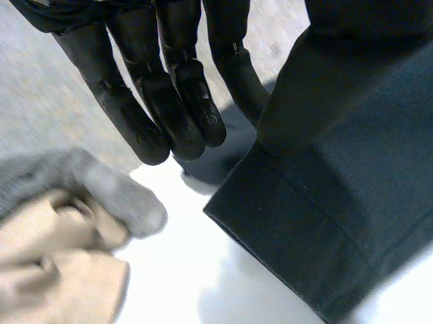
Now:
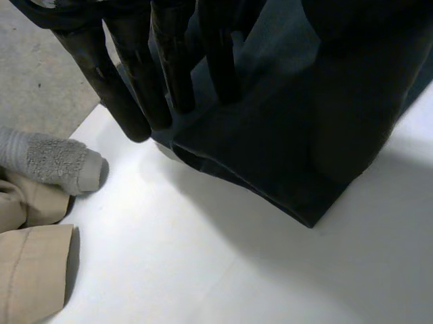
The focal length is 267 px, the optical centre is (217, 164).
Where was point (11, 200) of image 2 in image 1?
[87, 223]
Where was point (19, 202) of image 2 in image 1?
[93, 226]
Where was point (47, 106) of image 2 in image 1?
[124, 145]
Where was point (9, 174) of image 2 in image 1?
[89, 200]
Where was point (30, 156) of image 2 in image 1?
[114, 192]
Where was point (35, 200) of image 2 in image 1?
[103, 227]
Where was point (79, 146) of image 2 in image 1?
[151, 195]
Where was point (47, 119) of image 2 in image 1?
[120, 155]
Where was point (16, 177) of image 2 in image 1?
[94, 205]
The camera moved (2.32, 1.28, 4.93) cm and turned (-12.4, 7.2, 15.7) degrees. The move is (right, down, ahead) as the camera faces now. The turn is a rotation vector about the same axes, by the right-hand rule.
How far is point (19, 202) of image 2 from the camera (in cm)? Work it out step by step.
Same point in image 1: (93, 226)
Lens distortion: small
Corrected for the turn = (93, 226) rotated by (12.4, -7.2, -15.7) degrees = (71, 206)
Disparity in x = 71 - 19 = 52 px
Pixels from centre = 71 - 217 = -146 px
Depth = (focal length × move right - pixels from centre × move ahead) / disparity = (267 × 2.32 - (-146) × 4.93) / 52 = (619.44 - (-719.78)) / 52 = 1339.22 / 52 = 25.8 cm
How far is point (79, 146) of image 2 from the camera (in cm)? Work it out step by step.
Same point in image 1: (151, 195)
Lens distortion: small
Corrected for the turn = (151, 195) rotated by (12.4, -7.2, -15.7) degrees = (119, 160)
Disparity in x = 119 - 79 = 40 px
Pixels from centre = 119 - 217 = -98 px
Depth = (focal length × move right - pixels from centre × move ahead) / disparity = (267 × 2.32 - (-98) × 4.93) / 40 = (619.44 - (-483.14)) / 40 = 1102.58 / 40 = 27.6 cm
